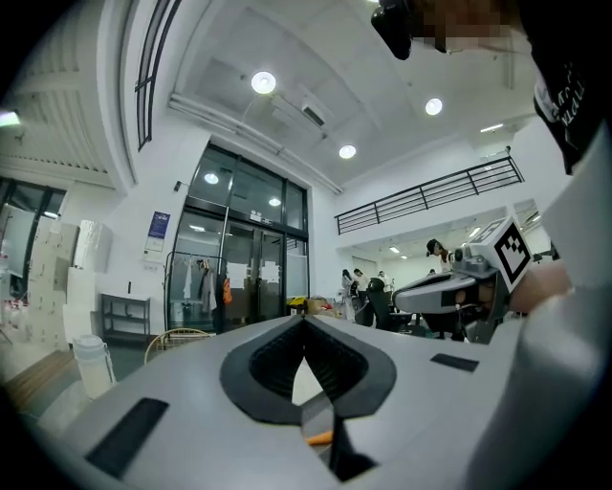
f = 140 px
the point at [327, 307] distance from viewpoint - 11.3 ft
distance from camera to the point at [321, 147] - 14.9 ft
the point at [381, 123] z distance from camera - 11.5 ft
the point at [261, 269]/the point at [224, 208] farther from lens - The point at [261, 269]
the point at [268, 296] depth estimate - 11.1 ft
depth reading for the point at [266, 241] - 11.9 ft
